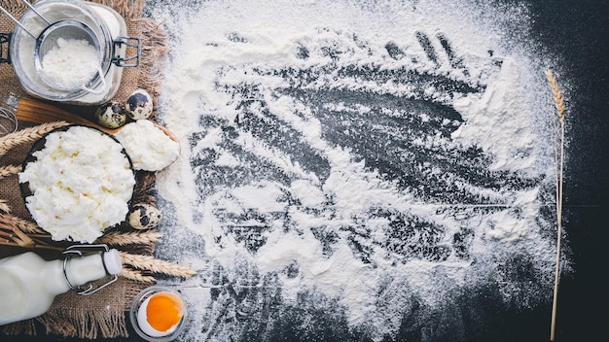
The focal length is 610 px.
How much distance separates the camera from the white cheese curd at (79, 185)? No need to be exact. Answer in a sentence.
The z-distance from the camera to the white cheese curd at (79, 185) is 59 cm.

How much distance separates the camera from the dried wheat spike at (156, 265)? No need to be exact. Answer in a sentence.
The z-distance from the camera to the dried wheat spike at (156, 265) is 66 cm.

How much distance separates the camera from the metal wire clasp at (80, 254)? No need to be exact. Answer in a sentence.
The z-distance from the camera to the metal wire clasp at (80, 254) is 63 cm.

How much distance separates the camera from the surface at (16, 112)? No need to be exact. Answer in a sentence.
The z-distance from the camera to the surface at (16, 112) is 64 cm.

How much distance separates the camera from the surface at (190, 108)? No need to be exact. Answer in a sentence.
The z-distance from the camera to the surface at (190, 108) is 69 cm.

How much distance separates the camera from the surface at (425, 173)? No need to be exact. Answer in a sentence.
The z-distance from the camera to the surface at (425, 173) is 70 cm.

